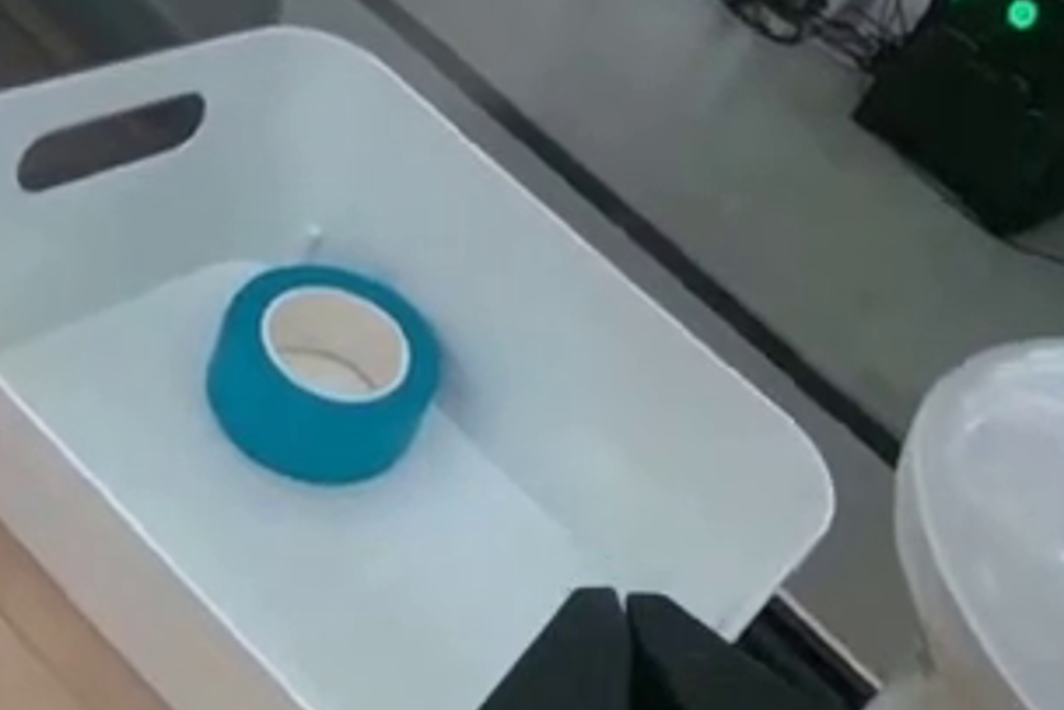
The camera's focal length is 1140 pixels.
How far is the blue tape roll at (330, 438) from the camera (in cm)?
31.0
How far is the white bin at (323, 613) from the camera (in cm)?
28.3
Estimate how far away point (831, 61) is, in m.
2.797
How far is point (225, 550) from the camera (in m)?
0.295
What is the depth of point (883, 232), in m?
2.346
